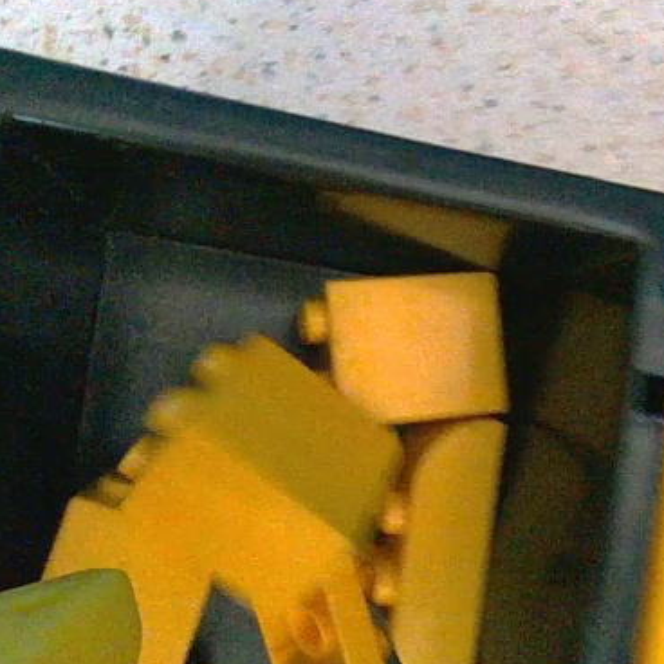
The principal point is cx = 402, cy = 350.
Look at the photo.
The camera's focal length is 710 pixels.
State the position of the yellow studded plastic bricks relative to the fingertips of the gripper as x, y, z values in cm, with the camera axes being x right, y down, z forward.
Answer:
(-2.6, -0.8, 3.5)
